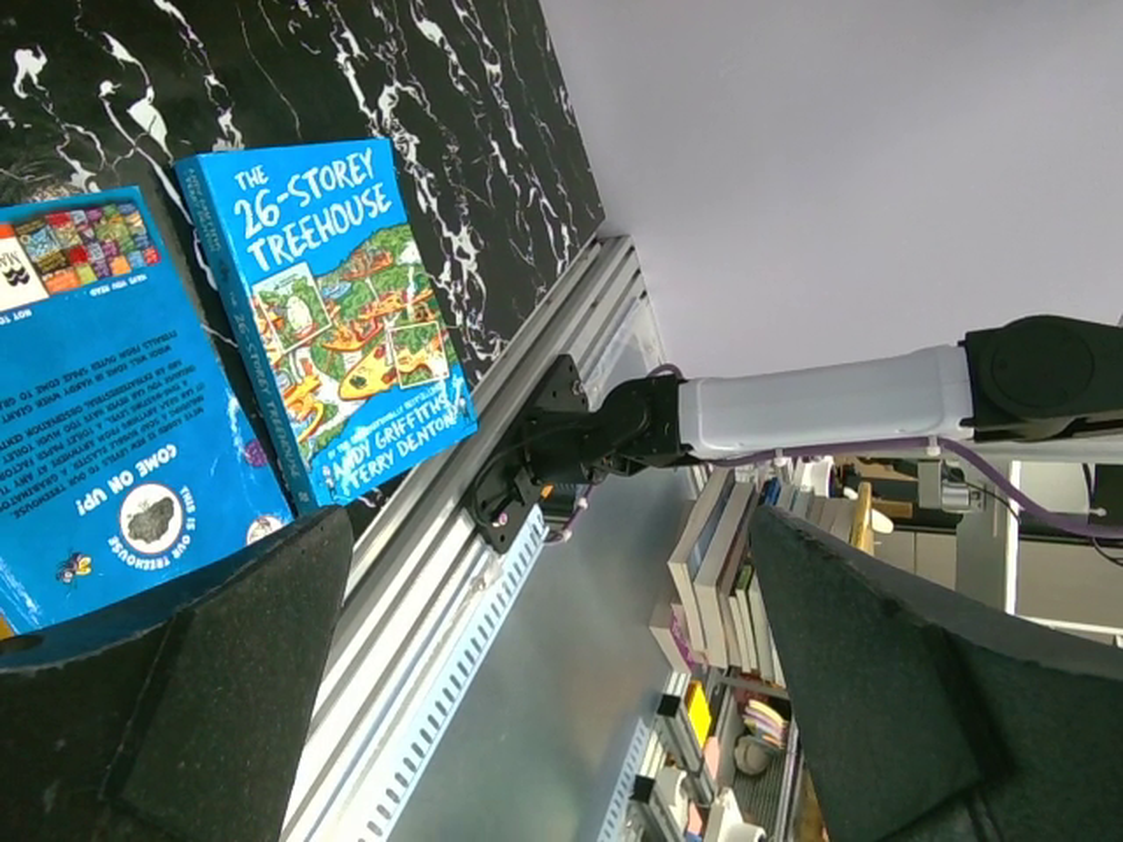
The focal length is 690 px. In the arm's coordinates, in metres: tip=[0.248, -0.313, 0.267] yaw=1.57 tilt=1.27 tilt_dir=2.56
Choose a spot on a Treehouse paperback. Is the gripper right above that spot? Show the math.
Treehouse paperback: at (325, 288)
Going straight down, the gripper lands at: (67, 489)
Gap right in the image ≈ 0.135 m
Gap up in the image ≈ 0.110 m
Image right, in the arm's axes = (cos(yaw), sin(yaw)) = (cos(1.57), sin(1.57)) = (0.001, 1.000)
Image up, in the arm's axes = (-sin(yaw), cos(yaw)) = (-1.000, 0.001)
Move = gap right * image right + gap up * image up = 0.135 * (0.001, 1.000) + 0.110 * (-1.000, 0.001) = (-0.110, 0.135) m
Target = tip + move = (0.248, -0.313) + (-0.110, 0.135) = (0.138, -0.178) m
Length of the move = sqrt((-0.110)^2 + 0.135^2) = 0.174 m
Lined up (within 0.02 m)? 0.174 >= 0.02, so no
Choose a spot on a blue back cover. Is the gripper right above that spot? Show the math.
Blue back cover: at (137, 481)
Going straight down, the gripper lands at: (67, 489)
Gap right in the image ≈ 0.029 m
Gap up in the image ≈ 0.002 m
Image right, in the arm's axes = (cos(yaw), sin(yaw)) = (cos(1.57), sin(1.57)) = (0.001, 1.000)
Image up, in the arm's axes = (-sin(yaw), cos(yaw)) = (-1.000, 0.001)
Move = gap right * image right + gap up * image up = 0.029 * (0.001, 1.000) + 0.002 * (-1.000, 0.001) = (-0.002, 0.029) m
Target = tip + move = (0.248, -0.313) + (-0.002, 0.029) = (0.246, -0.284) m
Length of the move = sqrt((-0.002)^2 + 0.029^2) = 0.029 m
Lined up (within 0.02 m)? 0.029 >= 0.02, so no
